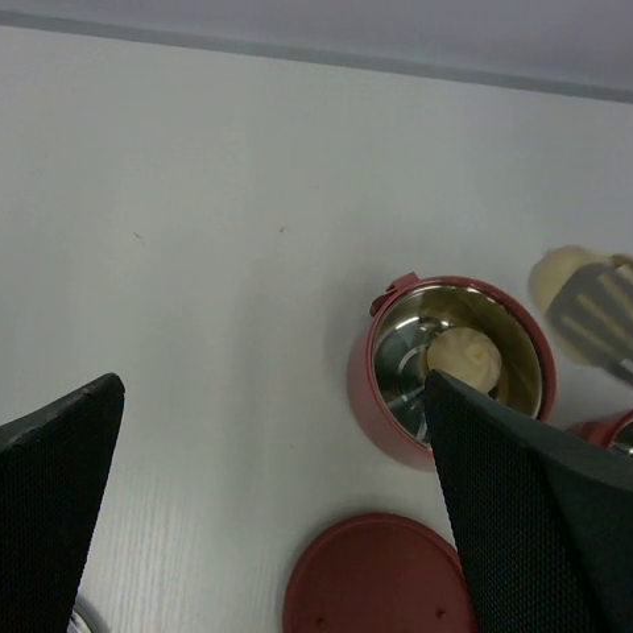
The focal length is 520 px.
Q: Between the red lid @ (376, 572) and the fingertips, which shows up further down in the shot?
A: The red lid @ (376, 572) is further down in the shot.
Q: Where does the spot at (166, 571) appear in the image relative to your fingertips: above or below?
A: The spot at (166, 571) appears below the fingertips in the image.
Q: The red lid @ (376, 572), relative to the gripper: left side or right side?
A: For the red lid @ (376, 572), it's right.
